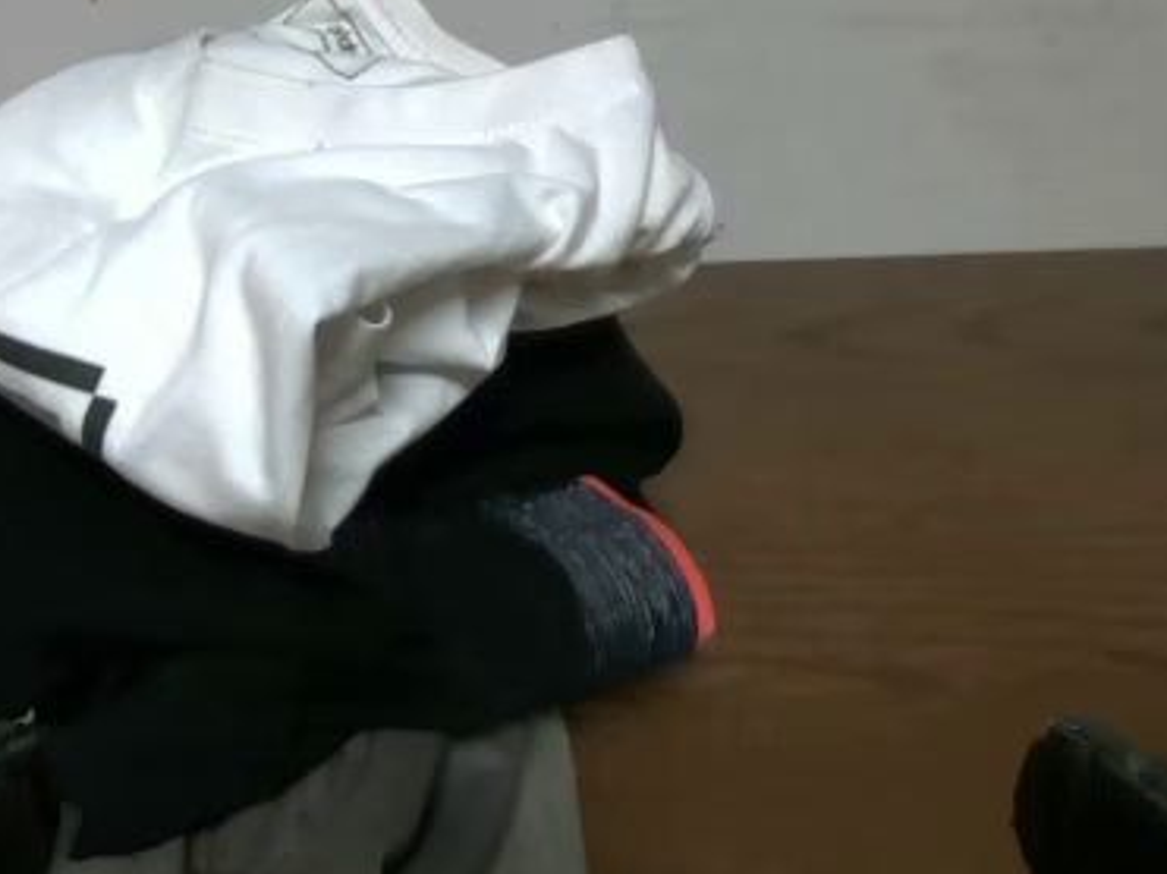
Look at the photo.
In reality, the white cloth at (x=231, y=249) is 18.2 cm wide.
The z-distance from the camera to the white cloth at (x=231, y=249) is 21.7 cm.
